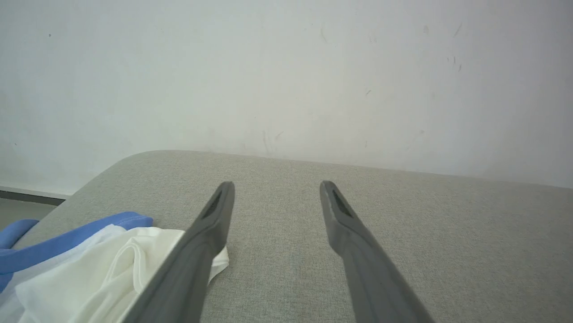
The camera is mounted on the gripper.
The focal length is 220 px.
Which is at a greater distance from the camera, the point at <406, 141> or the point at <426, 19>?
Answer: the point at <406, 141>
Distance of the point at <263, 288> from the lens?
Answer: about 0.216 m
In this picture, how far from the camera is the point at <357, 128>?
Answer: about 0.561 m
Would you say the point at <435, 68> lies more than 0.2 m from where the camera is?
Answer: yes
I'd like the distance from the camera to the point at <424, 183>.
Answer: about 0.410 m
